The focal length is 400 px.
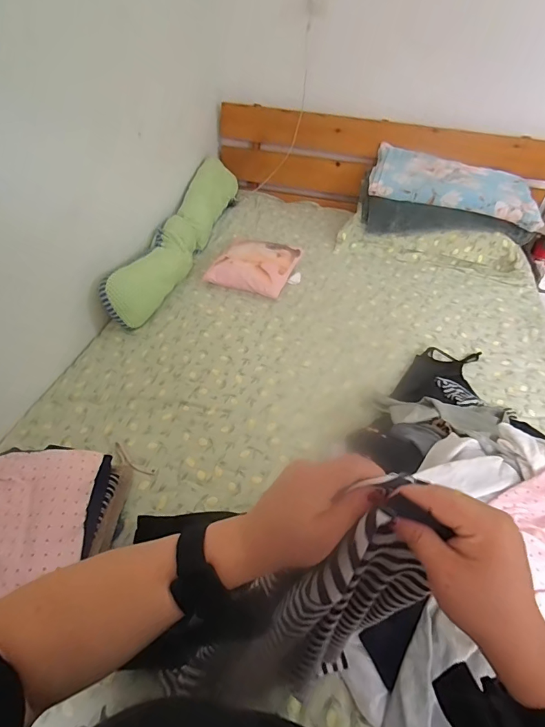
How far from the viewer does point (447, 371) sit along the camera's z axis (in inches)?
48.93

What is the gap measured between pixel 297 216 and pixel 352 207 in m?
0.292

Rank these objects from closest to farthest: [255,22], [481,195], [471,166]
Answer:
1. [481,195]
2. [471,166]
3. [255,22]

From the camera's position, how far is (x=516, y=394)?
1.194 metres

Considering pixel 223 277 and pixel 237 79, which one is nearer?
pixel 223 277

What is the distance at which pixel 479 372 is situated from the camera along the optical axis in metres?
1.253

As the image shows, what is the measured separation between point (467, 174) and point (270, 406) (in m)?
1.223

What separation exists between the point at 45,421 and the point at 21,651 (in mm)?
907

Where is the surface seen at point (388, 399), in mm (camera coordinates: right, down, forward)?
(313, 97, 1085)

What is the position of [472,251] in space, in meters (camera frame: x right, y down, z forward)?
(0.784, -0.440, 1.576)

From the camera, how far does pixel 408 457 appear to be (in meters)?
0.869

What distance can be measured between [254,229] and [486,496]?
1413 millimetres

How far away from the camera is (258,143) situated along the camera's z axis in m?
1.868

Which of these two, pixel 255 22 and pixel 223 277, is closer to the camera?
pixel 223 277

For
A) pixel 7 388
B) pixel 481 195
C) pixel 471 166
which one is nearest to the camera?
pixel 7 388

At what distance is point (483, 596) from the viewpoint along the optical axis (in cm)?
25.4

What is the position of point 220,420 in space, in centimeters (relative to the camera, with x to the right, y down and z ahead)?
(-13.9, 15.3, 107.4)

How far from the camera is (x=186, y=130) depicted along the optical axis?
1.939m

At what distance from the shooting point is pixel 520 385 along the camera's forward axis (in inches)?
47.89

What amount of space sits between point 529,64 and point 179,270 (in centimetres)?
155.4

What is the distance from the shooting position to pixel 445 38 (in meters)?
1.563

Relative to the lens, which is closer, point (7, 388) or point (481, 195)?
point (7, 388)

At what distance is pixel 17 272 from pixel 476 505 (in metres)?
1.200
